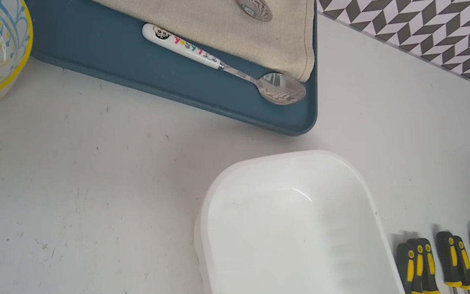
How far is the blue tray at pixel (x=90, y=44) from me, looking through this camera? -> ~27.9 centimetres
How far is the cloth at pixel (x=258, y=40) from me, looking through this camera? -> ~35.7 centimetres
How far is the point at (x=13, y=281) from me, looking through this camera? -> ~19.3 centimetres
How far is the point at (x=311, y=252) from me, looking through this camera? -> ~30.5 centimetres
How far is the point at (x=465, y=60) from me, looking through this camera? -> ~55.2 centimetres
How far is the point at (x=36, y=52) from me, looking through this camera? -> ~24.7 centimetres
